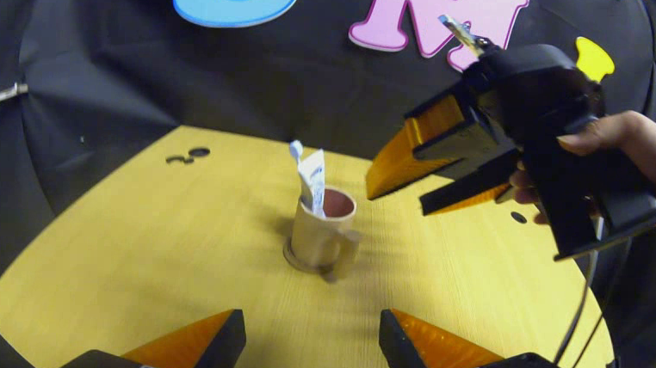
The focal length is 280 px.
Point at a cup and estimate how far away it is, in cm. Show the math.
Location: (323, 242)
Endpoints: (293, 221), (359, 242)
Apparent span = √((359 − 293)² + (242 − 221)²) = 69 px
Actual span ≈ 8.9 cm
Depth = focal length × actual span / apparent span = 280 × 8.9 / 69 = 36.1 cm
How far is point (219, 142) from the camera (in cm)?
63.8
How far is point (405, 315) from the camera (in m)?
0.137
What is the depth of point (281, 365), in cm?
24.1
